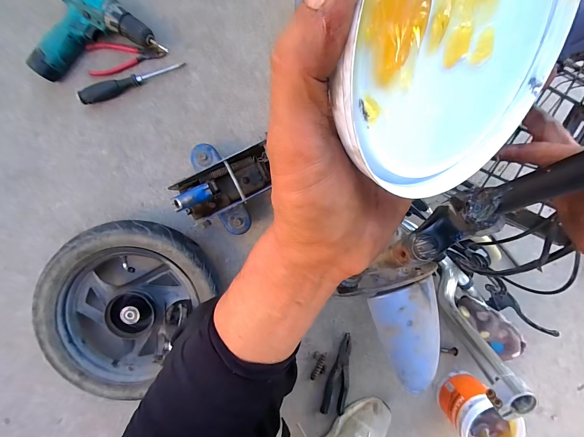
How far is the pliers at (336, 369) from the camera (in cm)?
63.5
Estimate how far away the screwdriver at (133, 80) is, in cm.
55.1
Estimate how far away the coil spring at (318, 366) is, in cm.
63.0
